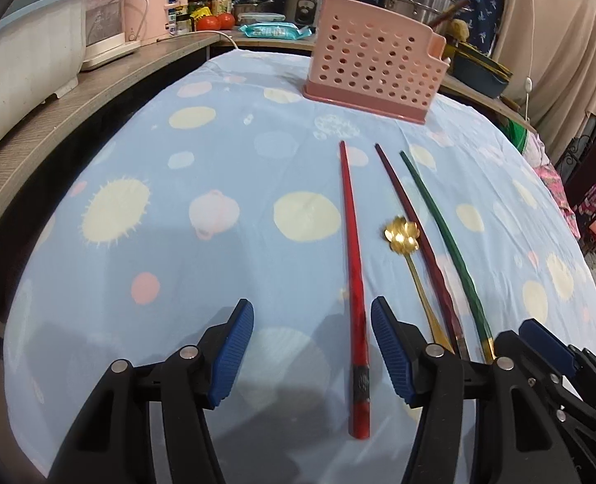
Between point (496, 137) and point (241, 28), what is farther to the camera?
point (241, 28)

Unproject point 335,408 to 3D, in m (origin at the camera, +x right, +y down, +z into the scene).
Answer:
(0.017, 0.081, 0.103)

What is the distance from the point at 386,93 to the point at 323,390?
0.336m

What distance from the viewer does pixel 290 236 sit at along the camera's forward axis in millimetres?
161

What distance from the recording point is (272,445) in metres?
0.089

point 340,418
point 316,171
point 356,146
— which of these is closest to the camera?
point 340,418

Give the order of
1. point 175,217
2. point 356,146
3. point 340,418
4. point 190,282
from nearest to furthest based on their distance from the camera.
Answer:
1. point 340,418
2. point 190,282
3. point 175,217
4. point 356,146

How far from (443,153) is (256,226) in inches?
9.68

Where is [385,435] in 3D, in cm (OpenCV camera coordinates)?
(4.2, 9.9, 9.4)

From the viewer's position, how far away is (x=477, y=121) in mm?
416

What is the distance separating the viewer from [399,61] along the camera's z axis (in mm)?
240

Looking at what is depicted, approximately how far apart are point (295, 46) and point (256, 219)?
0.601 metres

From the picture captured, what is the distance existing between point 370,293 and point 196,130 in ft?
0.705

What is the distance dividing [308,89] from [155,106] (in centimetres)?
20.1

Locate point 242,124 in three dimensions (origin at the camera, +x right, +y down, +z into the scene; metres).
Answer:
(-0.057, -0.118, 0.233)

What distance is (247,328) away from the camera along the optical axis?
4.34 inches

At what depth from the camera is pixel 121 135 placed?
0.703 ft

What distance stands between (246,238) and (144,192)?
94 millimetres

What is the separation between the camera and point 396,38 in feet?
0.703

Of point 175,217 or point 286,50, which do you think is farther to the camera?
point 286,50

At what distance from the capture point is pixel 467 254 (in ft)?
0.561

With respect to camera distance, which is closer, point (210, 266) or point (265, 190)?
point (210, 266)

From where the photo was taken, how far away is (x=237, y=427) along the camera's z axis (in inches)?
3.65
